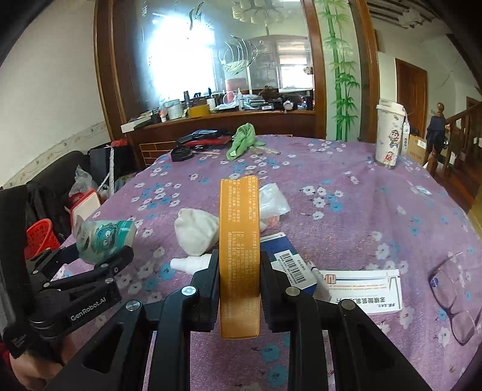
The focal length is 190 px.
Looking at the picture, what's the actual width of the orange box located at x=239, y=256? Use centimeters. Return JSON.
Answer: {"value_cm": 2.3}
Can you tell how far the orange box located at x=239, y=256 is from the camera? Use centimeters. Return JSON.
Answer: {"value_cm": 9.9}
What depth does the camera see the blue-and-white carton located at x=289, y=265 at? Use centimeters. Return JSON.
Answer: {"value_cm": 16.3}
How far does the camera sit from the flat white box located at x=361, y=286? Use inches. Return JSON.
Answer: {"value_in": 5.7}
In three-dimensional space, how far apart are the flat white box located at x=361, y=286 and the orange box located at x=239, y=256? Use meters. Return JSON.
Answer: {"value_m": 0.144}
